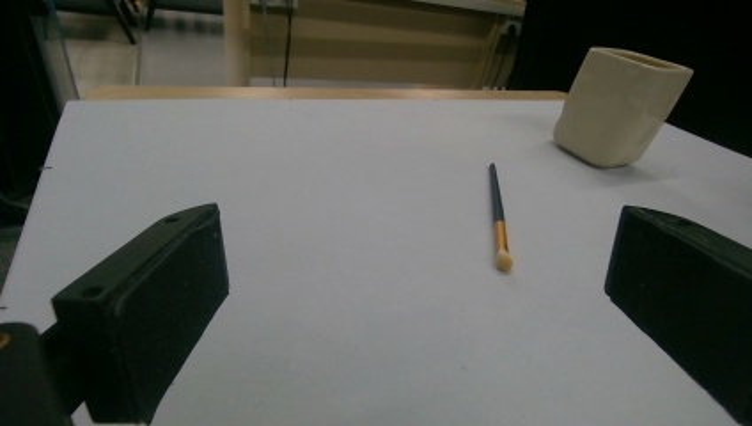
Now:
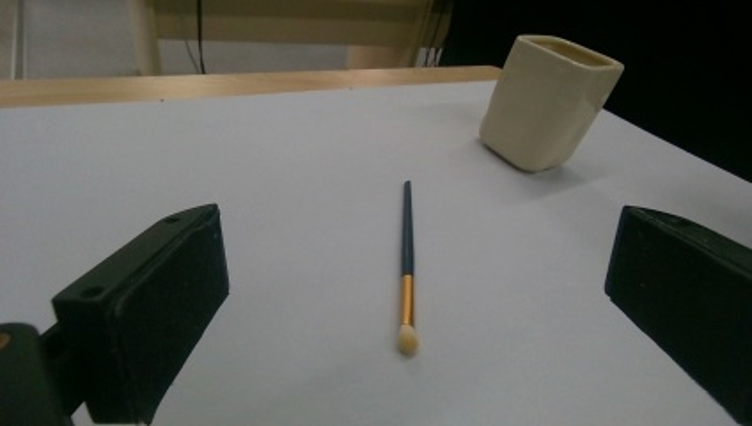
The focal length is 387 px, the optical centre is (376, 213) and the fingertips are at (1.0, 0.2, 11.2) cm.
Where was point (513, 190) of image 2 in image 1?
[585, 182]
